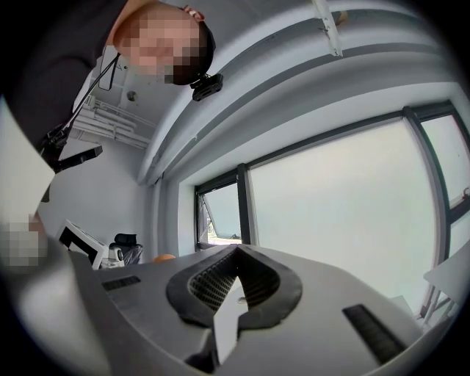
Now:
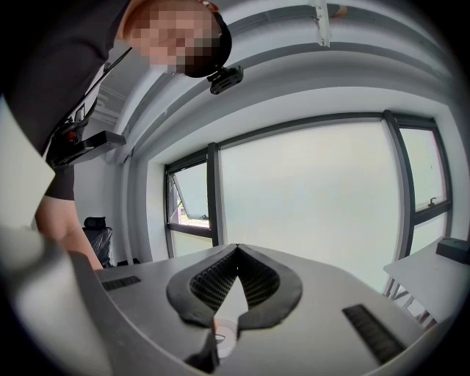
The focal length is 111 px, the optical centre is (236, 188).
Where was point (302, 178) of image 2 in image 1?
[335, 191]
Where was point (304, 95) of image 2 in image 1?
[327, 109]
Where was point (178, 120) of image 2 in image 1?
[207, 144]
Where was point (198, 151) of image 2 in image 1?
[228, 172]
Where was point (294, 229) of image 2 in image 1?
[330, 245]
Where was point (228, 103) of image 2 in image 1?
[255, 125]
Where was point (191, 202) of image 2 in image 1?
[221, 222]
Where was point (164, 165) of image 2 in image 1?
[195, 186]
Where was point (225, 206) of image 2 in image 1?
[258, 225]
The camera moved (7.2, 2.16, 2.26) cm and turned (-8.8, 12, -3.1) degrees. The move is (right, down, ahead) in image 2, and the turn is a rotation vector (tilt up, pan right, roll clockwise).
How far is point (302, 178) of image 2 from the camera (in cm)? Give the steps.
In image 1: (335, 191)
Lens distortion: too large to triangulate
Estimated depth: about 74.3 cm
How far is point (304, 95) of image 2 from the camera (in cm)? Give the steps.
In image 1: (327, 109)
Lens distortion: too large to triangulate
Estimated depth: about 46.9 cm
